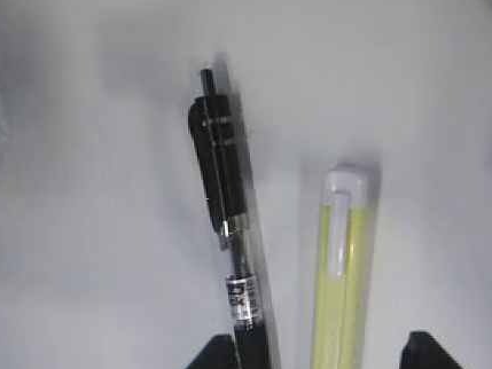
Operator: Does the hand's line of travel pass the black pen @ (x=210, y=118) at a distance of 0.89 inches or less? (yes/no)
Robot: no
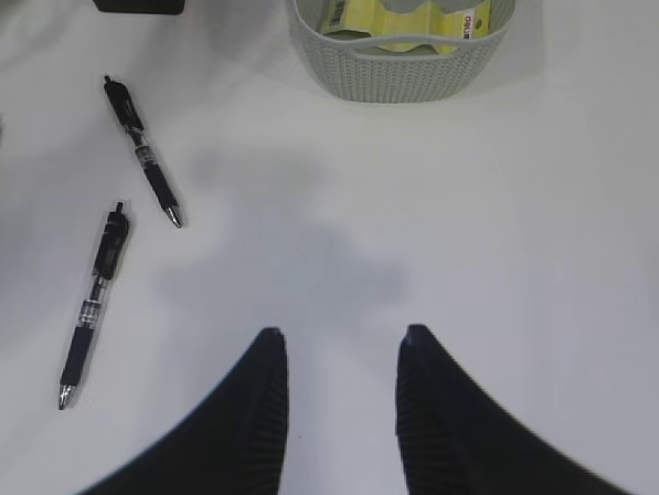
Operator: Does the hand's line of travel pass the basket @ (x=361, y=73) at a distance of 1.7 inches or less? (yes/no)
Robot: yes
